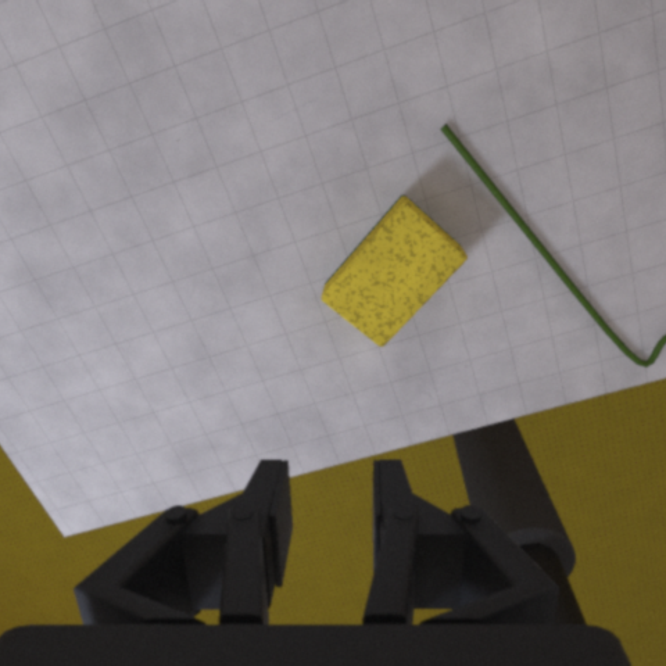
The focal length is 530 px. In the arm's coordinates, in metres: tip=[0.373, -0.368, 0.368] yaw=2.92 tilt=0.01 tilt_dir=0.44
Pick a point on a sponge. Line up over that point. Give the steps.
Sponge: at (393, 272)
Going straight down, the gripper lands at: (358, 242)
Gap right in the picture ≈ 0.027 m
Gap up in the picture ≈ -0.014 m
Picture right, in the arm's axes = (cos(yaw), sin(yaw)) = (cos(2.92), sin(2.92)) = (-0.976, 0.220)
Picture up, in the arm's axes = (-sin(yaw), cos(yaw)) = (-0.220, -0.976)
Move = gap right × picture right + gap up × picture up = 0.027 × (-0.976, 0.220) + (-0.014) × (-0.220, -0.976) = (-0.023, 0.020) m
New position = tip + move = (0.373, -0.368) + (-0.023, 0.020) = (0.350, -0.348) m
Distance to move = √((-0.023)² + 0.020²) = 0.030 m
Lined up before the move (within 0.02 m)? 0.030 ≥ 0.02, so no
